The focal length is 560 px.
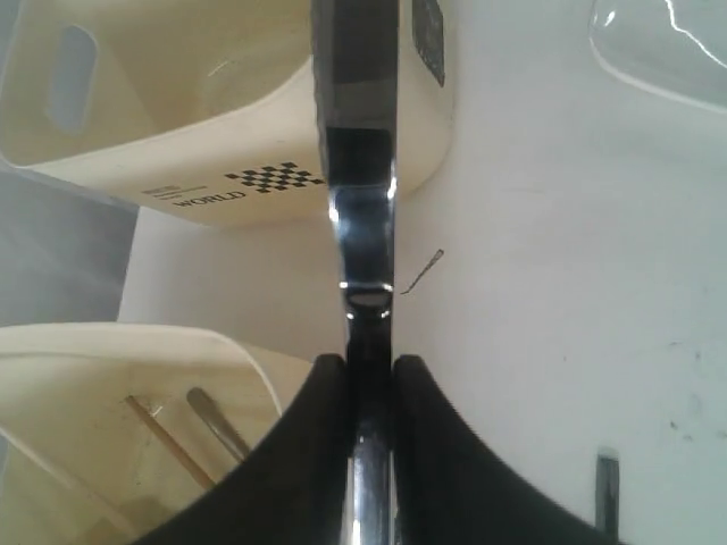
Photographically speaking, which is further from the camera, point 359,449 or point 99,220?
point 99,220

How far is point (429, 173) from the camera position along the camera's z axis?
345 mm

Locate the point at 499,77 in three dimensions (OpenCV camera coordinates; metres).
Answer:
(0.087, -0.107, 0.356)

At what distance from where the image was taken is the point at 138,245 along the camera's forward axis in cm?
48.2

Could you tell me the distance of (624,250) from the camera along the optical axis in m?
0.291

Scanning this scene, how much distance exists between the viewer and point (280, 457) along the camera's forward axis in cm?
7.9

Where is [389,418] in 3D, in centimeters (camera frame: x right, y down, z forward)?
(0.5, 3.3, 10.8)

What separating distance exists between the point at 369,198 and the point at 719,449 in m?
0.242

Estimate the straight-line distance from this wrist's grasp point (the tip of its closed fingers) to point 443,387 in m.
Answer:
0.209

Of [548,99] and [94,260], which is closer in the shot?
[548,99]

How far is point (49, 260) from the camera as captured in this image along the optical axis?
1.564 feet

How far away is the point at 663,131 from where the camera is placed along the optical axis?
29.7 cm

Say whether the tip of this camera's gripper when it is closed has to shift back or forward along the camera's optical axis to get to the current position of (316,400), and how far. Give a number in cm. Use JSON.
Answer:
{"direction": "back", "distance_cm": 2.5}

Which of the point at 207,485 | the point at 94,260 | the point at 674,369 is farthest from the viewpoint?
the point at 94,260

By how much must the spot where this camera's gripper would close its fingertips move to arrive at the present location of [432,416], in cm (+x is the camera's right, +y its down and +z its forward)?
(1.0, -0.5, -3.0)

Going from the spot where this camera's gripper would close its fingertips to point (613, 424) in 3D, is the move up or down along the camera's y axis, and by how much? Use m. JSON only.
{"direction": "down", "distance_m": 0.053}

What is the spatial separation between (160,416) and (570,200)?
29.8 cm

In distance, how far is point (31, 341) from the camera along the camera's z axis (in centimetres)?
29.7

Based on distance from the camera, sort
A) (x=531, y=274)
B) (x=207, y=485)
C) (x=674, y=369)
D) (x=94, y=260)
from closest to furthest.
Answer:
(x=674, y=369) < (x=531, y=274) < (x=207, y=485) < (x=94, y=260)

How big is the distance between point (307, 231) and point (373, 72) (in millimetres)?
319

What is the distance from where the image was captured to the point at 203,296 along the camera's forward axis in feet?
1.403

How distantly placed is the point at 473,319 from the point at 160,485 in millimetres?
243

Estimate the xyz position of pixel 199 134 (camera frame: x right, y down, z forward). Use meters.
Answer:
(-0.074, -0.052, 0.256)

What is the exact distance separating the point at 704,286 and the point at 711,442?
0.070 meters

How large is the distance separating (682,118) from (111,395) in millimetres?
382

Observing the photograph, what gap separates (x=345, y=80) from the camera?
0.081 meters

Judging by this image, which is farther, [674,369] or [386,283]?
[674,369]
